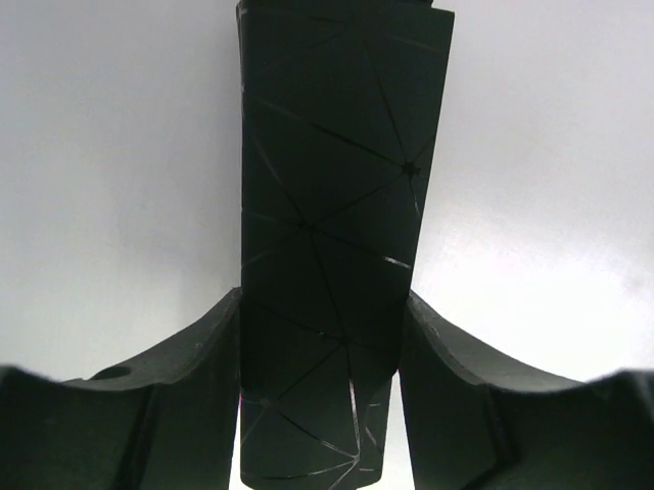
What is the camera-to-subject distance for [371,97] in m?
0.109

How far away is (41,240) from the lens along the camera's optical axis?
143mm

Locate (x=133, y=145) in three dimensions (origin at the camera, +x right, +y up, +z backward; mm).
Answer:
(-66, 34, -132)

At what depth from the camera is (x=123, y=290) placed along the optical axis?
151mm

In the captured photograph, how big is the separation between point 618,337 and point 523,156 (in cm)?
9.3

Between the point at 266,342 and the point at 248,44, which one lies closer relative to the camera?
the point at 248,44

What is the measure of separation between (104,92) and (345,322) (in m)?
0.106

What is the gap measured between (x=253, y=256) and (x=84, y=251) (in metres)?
0.072

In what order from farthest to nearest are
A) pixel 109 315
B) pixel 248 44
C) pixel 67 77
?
1. pixel 109 315
2. pixel 67 77
3. pixel 248 44

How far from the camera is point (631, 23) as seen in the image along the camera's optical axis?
0.413ft

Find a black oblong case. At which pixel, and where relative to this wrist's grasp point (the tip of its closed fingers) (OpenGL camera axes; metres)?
(337, 204), offset (0.004, 0.030, 0.033)

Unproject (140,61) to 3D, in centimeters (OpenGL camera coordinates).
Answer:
(-5.9, 5.8, -12.3)

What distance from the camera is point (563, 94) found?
0.132 meters

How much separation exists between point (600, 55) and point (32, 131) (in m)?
0.187

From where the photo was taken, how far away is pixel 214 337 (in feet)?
0.315

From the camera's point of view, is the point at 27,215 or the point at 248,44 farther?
the point at 27,215

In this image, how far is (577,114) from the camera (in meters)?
0.135

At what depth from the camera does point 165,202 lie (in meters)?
0.140
